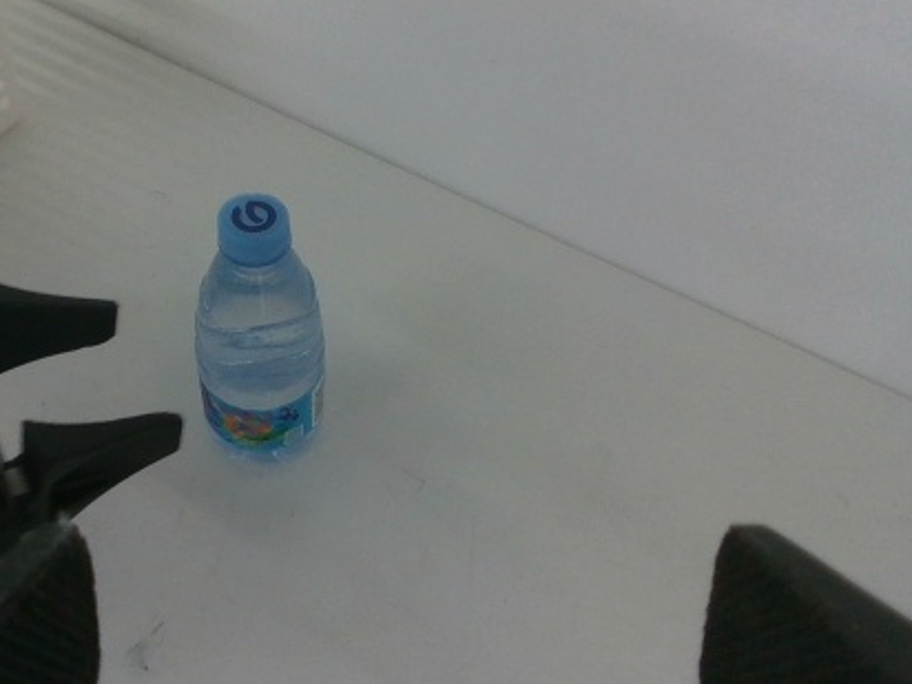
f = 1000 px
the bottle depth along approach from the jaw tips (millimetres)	334
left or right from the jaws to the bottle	left
